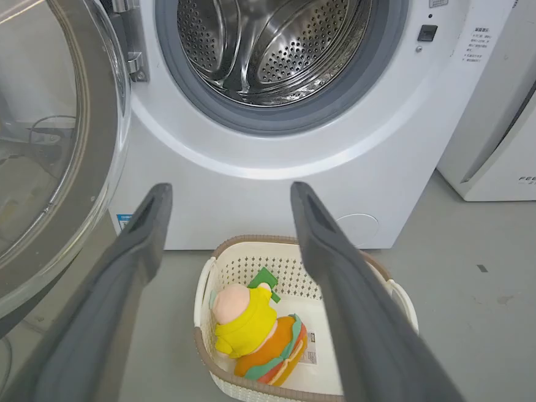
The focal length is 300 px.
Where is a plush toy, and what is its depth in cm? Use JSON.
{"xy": [263, 339], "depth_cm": 45.0}
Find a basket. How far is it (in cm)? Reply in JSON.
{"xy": [249, 252], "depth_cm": 53.9}
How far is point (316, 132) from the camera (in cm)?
50.0
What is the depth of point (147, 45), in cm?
41.6
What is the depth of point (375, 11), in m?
0.41
